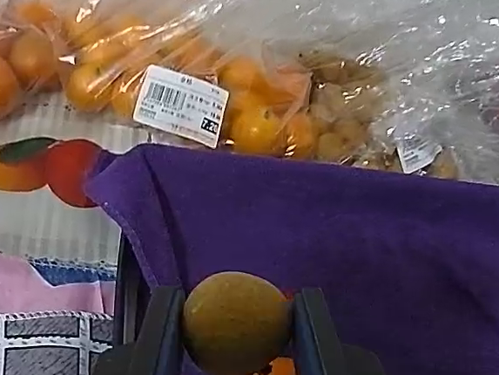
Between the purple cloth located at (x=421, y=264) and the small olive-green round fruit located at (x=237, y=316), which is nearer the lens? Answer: The small olive-green round fruit
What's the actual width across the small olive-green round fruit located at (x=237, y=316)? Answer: 0.024 metres
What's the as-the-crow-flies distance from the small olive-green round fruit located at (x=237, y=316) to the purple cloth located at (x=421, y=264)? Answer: 0.230 metres
